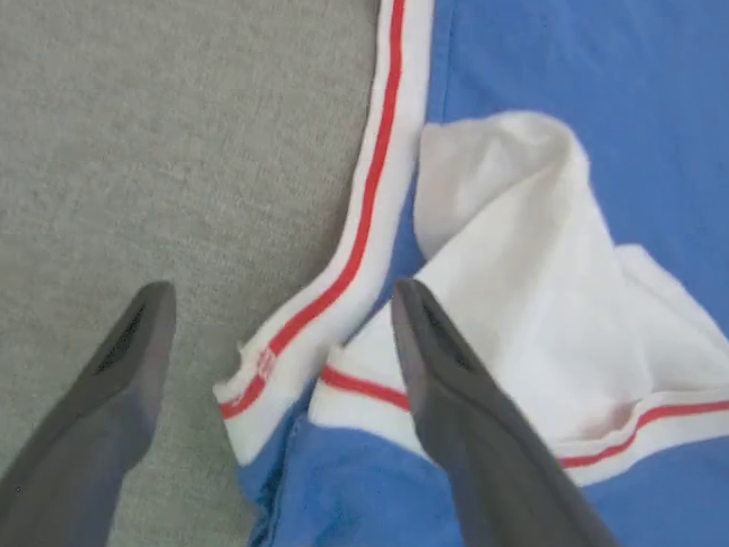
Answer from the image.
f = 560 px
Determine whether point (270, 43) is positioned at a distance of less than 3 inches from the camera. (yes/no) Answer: No.
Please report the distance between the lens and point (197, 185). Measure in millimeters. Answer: Around 149 millimeters.
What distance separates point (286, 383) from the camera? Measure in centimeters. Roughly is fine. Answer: Around 14 centimeters.
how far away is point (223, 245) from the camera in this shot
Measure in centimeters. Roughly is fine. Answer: Around 15 centimeters.
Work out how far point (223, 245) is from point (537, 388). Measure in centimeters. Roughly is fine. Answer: Around 9 centimeters.
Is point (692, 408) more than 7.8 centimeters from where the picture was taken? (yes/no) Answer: Yes.
